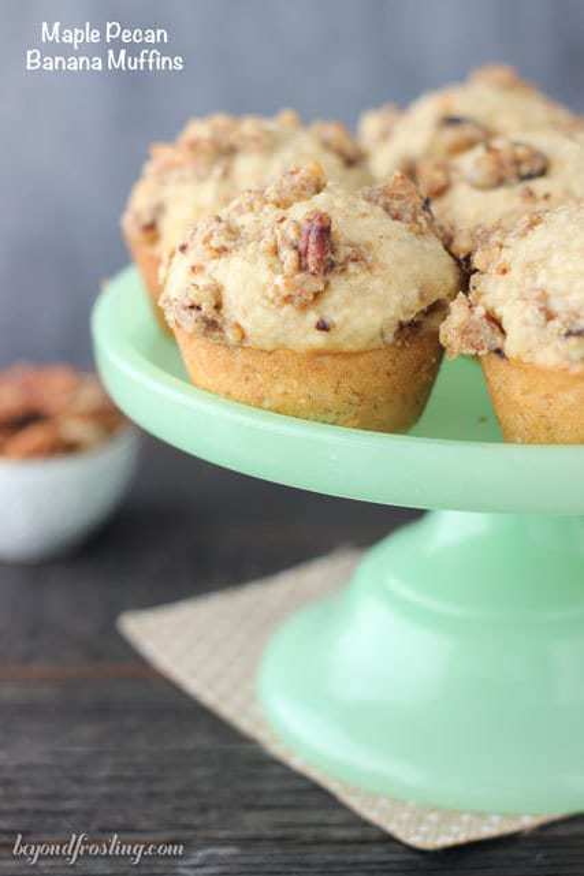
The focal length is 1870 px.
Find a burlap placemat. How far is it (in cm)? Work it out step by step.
Position in the image: (230, 674)
Opposite edges: (173, 604), (484, 838)
Size in the image = sqrt((484 - 173)^2 + (838 - 604)^2) = 389 px
Physical size: about 12.2 cm
Depth = focal length * physical size / size in the image = 1870 * 12.2 / 389 = 58.6 cm
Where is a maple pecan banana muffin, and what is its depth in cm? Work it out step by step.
Position in the image: (316, 301)
Opposite edges: (166, 287), (442, 312)
Size in the image = sqrt((442 - 166)^2 + (312 - 287)^2) = 277 px
Physical size: about 6.9 cm
Depth = focal length * physical size / size in the image = 1870 * 6.9 / 277 = 46.6 cm
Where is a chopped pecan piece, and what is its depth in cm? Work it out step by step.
Position in the image: (502, 164)
Opposite edges: (461, 168), (546, 159)
Size in the image = sqrt((546 - 461)^2 + (168 - 159)^2) = 85 px
Physical size: about 2.3 cm
Depth = focal length * physical size / size in the image = 1870 * 2.3 / 85 = 50.6 cm
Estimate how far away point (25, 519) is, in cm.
63.8
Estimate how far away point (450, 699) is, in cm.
51.3
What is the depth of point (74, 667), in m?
0.582
